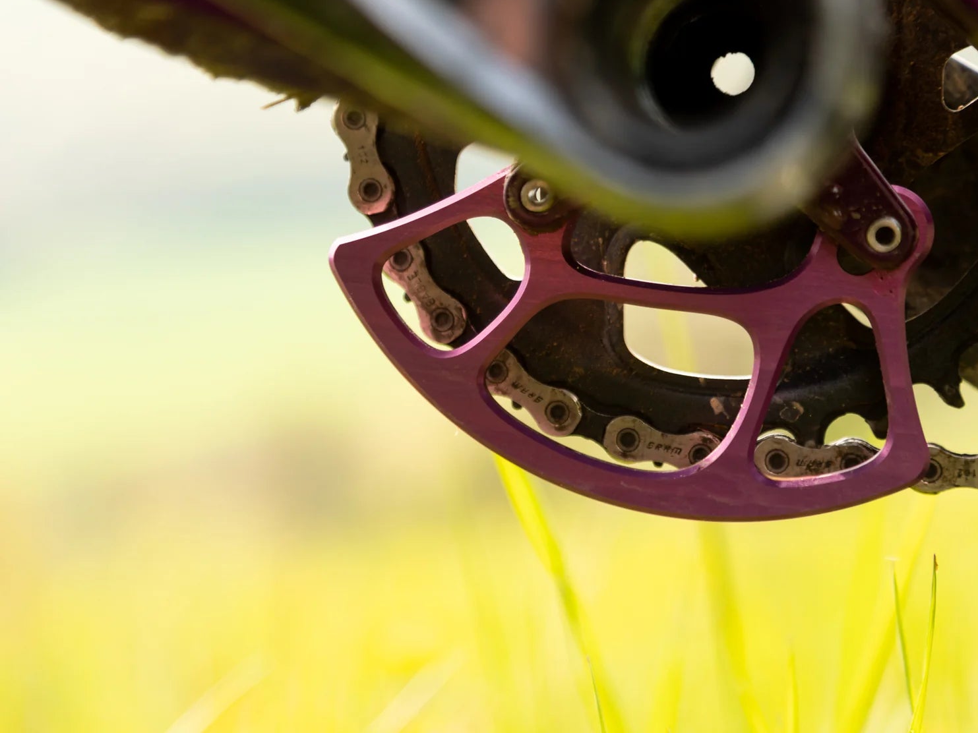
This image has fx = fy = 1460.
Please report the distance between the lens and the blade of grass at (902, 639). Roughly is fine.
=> 240 millimetres, roughly.
